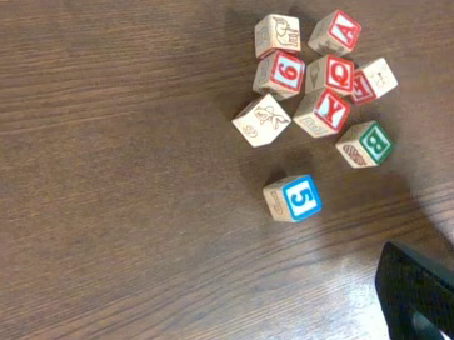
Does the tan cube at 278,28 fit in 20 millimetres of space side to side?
no

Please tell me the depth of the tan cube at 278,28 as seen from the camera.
~349 millimetres

